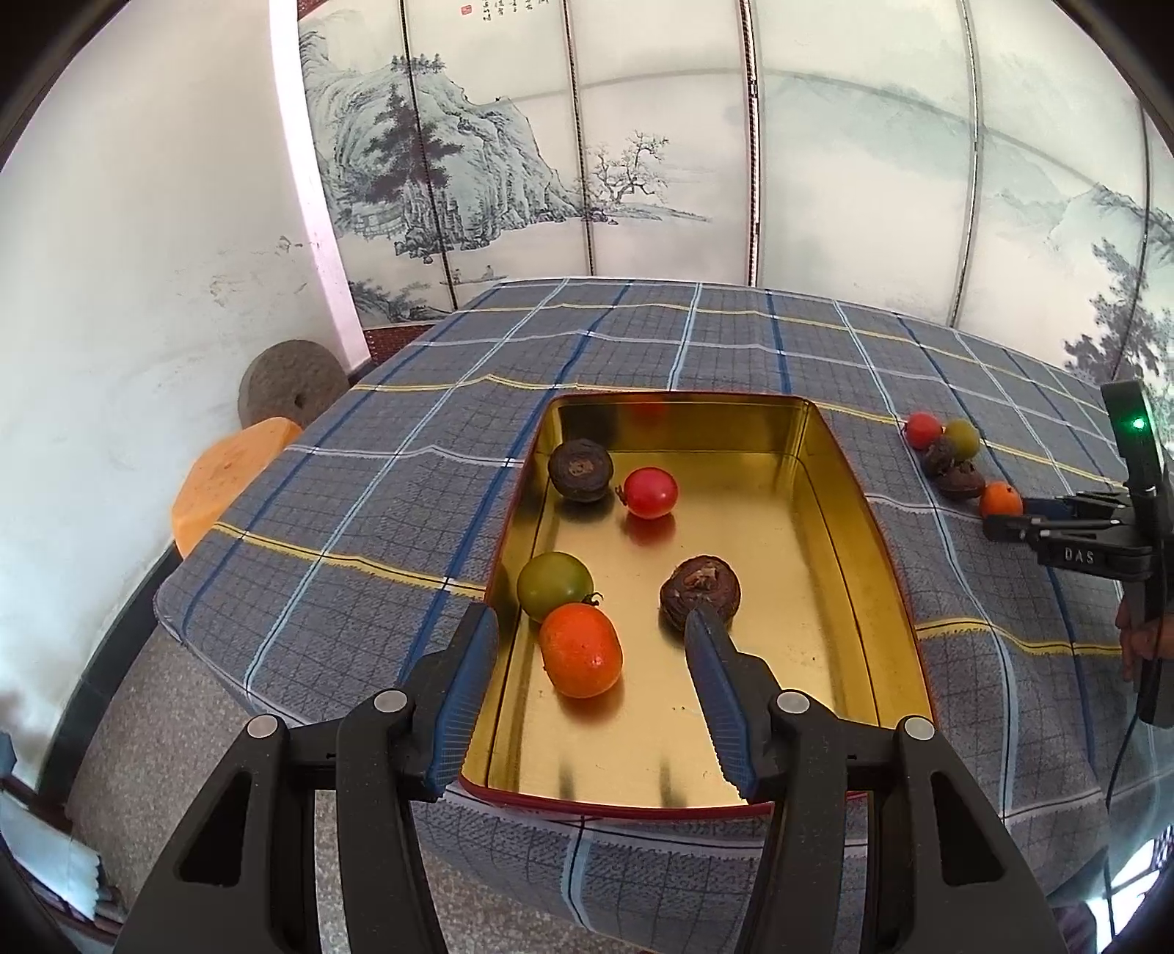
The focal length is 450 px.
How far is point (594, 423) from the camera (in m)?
0.297
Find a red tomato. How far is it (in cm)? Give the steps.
Position in the image: (650, 488)
Edges: (633, 472), (667, 513)
Apparent size = sqrt((667 - 633)^2 + (513 - 472)^2) = 53 px
Physical size: about 3.1 cm
Depth = focal length * physical size / apparent size = 450 * 3.1 / 53 = 26.3 cm
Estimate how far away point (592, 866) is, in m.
0.134
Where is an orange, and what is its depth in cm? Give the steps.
Position in the image: (577, 637)
Edges: (543, 662), (617, 637)
Apparent size = sqrt((617 - 543)^2 + (662 - 637)^2) = 78 px
Physical size: about 3.2 cm
Depth = focal length * physical size / apparent size = 450 * 3.2 / 78 = 18.5 cm
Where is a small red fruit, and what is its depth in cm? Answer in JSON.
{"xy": [923, 428], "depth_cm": 28.3}
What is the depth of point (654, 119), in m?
0.761
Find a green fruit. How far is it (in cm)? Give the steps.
Position in the image: (552, 581)
Edges: (519, 598), (585, 565)
Apparent size = sqrt((585 - 519)^2 + (598 - 565)^2) = 74 px
Physical size: about 3.5 cm
Depth = focal length * physical size / apparent size = 450 * 3.5 / 74 = 21.3 cm
